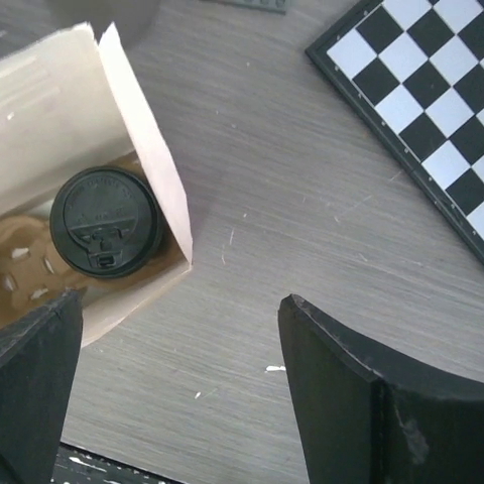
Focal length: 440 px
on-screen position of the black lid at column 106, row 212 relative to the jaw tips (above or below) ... above
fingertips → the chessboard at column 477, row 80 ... 0.439 metres
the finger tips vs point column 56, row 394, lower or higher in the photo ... higher
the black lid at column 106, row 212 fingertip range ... 0.205 metres
